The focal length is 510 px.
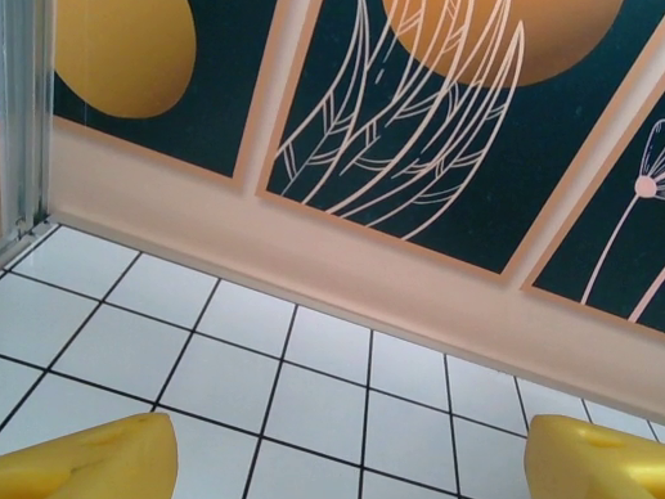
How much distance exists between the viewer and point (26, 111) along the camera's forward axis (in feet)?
1.825

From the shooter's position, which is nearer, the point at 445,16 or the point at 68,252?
the point at 445,16

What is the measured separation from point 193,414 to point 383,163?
327 millimetres

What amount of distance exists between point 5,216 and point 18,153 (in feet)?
0.269

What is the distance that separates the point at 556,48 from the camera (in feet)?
1.611

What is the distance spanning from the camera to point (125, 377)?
47.3 cm

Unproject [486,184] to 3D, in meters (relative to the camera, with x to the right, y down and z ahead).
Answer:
(0.175, -0.073, 0.572)

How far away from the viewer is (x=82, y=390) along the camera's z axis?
0.449m

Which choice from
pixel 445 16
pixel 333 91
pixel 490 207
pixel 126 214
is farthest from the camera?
pixel 126 214

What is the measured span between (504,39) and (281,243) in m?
0.340

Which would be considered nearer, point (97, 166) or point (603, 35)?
point (603, 35)

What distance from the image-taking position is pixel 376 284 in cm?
65.7

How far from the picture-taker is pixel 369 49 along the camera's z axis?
1.680 ft

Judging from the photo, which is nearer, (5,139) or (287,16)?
(287,16)

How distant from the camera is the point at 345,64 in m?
0.523

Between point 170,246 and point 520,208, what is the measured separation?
430 millimetres

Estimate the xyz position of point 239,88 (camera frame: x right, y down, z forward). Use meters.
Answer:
(-0.099, -0.173, 0.547)

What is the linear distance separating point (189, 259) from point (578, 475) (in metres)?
0.606

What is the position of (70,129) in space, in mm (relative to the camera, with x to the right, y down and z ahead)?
(-304, -139, 594)

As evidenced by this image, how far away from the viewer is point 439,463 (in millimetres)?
506

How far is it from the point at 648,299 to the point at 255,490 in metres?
0.521

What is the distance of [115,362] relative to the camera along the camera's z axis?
0.484 metres

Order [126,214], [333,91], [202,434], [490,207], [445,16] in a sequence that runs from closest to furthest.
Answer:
1. [202,434]
2. [445,16]
3. [333,91]
4. [490,207]
5. [126,214]
